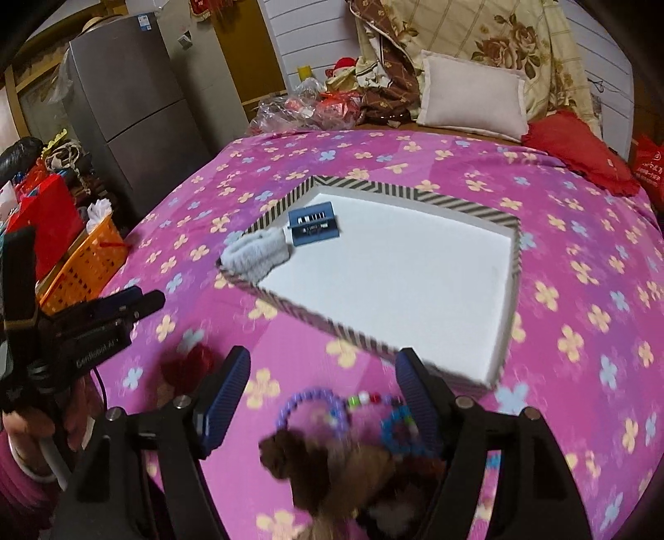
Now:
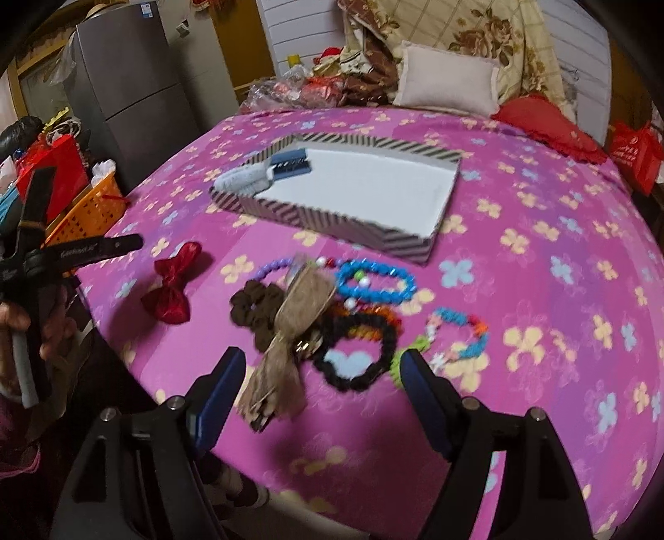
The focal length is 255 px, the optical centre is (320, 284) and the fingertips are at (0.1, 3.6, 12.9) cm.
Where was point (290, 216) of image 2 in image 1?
[322, 324]
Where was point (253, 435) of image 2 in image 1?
out of view
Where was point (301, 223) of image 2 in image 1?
[336, 332]
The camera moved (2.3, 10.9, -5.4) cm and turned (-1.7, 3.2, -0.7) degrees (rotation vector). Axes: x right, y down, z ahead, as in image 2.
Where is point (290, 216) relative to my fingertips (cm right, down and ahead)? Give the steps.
Match in image 1: (322, 324)
Lens distortion: small
Corrected for the turn = (322, 324) rotated by (1.7, -3.2, 0.7) degrees = (307, 316)
Parallax in y = 316 - 216 = 100 px
Pixels from centre = 316 - 284 = 32 px
Depth = (focal length × move down - pixels from centre × move ahead) / parallax = (255 × 10.9 - 32 × (-5.4)) / 100 = (2779.5 - (-172.8)) / 100 = 2952.3 / 100 = 29.5 cm
Right of the camera ≈ -3.5 cm
Down from the camera ≈ -8.1 cm
From the fingertips = (right, down, depth) - fingertips = (-3.5, -8.1, 29.5) - (0.1, 3.6, 12.9) = (-3.6, -11.7, 16.6) cm
Would closing now pinch that exact spot? no
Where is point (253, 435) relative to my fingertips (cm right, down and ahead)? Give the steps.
Match in image 1: out of view, so can't triangulate
Estimated depth ≈ 16.0 cm
Right of the camera ≈ -5.0 cm
Down from the camera ≈ 11.2 cm
From the fingertips = (right, down, depth) - fingertips = (-5.0, 11.2, 16.0) - (0.1, 3.6, 12.9) = (-5.1, 7.6, 3.1) cm
Would closing now pinch that exact spot? no
